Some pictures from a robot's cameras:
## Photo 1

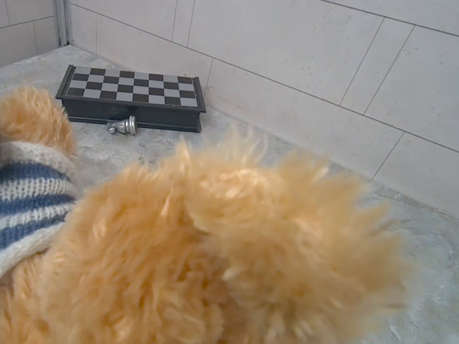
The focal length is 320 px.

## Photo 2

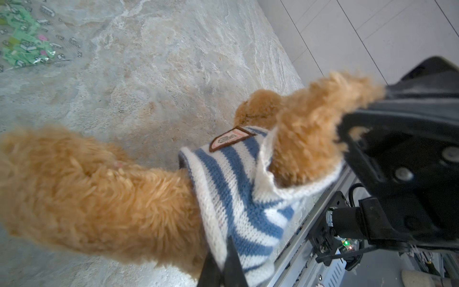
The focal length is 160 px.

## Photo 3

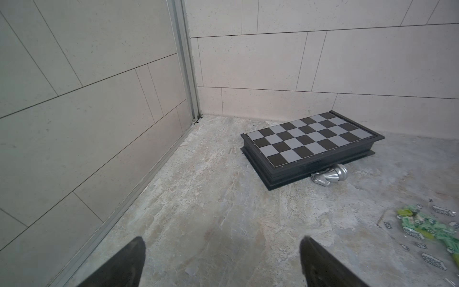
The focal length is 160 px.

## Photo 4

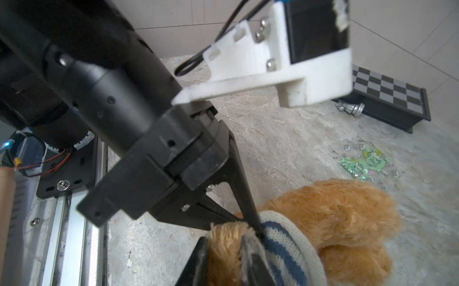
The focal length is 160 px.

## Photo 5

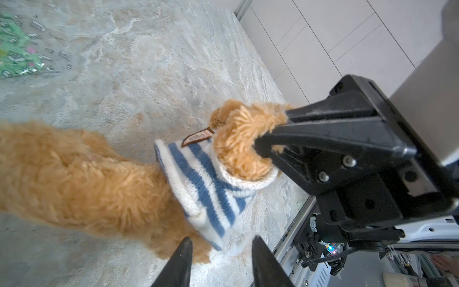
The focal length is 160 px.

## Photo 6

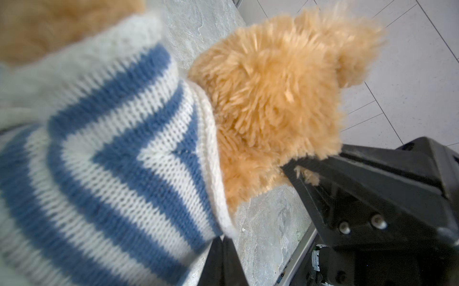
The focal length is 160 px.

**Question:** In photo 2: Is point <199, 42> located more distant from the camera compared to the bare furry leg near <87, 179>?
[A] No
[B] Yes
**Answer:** B

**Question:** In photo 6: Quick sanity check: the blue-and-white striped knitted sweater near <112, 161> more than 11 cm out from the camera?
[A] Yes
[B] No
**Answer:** B

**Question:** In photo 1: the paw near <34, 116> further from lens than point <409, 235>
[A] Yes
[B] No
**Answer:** B

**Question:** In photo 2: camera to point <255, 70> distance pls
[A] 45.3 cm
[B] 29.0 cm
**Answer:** A

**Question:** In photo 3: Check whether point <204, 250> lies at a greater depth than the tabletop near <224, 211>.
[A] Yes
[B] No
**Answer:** B

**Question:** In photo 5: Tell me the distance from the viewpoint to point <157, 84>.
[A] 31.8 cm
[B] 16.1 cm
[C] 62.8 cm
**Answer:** A

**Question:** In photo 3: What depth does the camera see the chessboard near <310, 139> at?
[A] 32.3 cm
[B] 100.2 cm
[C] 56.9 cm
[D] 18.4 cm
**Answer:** A

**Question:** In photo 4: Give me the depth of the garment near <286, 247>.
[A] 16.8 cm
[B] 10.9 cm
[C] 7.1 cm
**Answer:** B

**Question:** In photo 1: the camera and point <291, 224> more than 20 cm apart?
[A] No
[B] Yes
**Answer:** A

